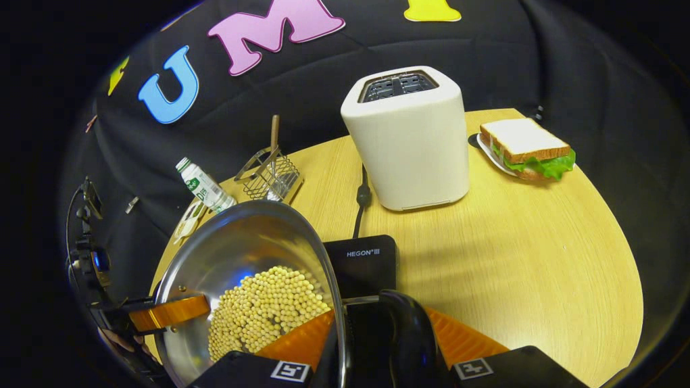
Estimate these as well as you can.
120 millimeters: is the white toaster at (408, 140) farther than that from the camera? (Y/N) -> Y
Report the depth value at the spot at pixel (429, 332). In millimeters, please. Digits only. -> 82
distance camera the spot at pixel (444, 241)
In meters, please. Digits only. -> 0.224
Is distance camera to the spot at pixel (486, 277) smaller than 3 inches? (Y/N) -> N
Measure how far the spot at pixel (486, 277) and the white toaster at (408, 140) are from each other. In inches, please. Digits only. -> 7.0
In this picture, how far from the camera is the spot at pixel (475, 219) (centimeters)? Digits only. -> 22.6
